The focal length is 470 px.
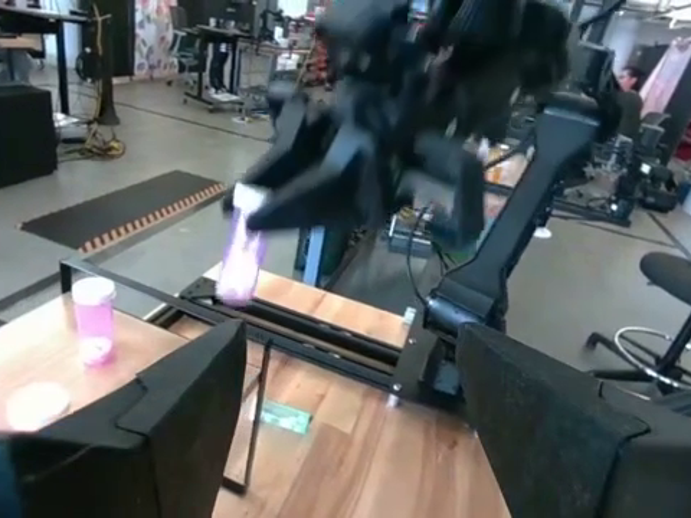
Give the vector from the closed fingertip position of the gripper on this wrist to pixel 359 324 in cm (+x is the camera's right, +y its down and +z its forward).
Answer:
(1.6, 8.1, 60.8)

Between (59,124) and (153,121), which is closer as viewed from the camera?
(59,124)

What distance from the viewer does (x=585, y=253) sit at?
3.48 metres

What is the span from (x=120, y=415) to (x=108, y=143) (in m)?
4.18

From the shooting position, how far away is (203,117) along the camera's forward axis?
203.43 inches

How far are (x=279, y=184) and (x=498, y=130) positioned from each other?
0.456 ft

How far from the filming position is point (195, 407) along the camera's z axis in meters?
0.07

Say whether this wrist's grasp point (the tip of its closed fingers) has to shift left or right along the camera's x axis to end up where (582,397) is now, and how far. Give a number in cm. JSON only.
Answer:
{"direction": "right", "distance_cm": 3.2}

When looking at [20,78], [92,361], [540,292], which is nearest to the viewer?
[92,361]

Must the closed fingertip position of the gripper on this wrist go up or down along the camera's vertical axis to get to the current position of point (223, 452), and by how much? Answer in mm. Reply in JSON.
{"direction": "down", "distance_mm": 17}

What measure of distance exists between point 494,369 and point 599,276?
3451 millimetres

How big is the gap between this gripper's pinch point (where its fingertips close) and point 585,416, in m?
0.05

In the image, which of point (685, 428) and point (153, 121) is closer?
point (685, 428)

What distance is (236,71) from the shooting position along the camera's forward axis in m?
5.59

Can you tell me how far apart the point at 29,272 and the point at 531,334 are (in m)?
2.41

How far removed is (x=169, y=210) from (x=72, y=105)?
6.309ft

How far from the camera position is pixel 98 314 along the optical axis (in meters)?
0.32

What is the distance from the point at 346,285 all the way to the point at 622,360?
1336 mm

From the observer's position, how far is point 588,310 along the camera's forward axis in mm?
2667

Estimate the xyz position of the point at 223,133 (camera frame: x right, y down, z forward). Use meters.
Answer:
(-1.285, -1.323, 4.840)

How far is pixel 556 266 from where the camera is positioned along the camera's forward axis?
315.4 centimetres

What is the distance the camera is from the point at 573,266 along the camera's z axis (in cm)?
321.1

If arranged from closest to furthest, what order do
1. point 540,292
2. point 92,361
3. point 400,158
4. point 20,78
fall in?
point 400,158 < point 92,361 < point 540,292 < point 20,78

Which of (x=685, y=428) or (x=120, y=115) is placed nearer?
(x=685, y=428)

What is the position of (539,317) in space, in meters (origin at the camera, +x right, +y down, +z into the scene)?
(1.009, 0.306, 2.496)

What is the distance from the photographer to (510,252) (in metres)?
0.52

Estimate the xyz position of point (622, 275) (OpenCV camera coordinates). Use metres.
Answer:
(1.860, 0.112, 3.230)
